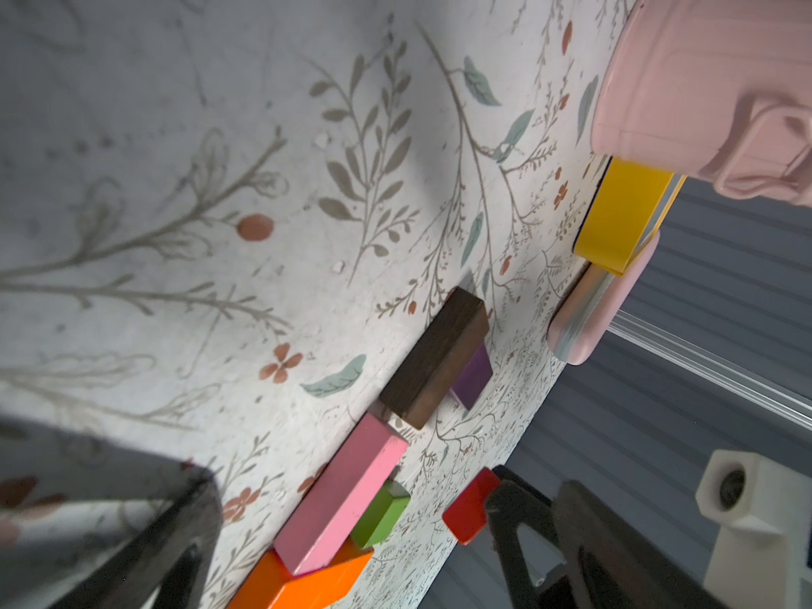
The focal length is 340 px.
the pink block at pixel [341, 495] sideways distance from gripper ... left by 1.9 cm
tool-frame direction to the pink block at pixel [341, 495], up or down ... down
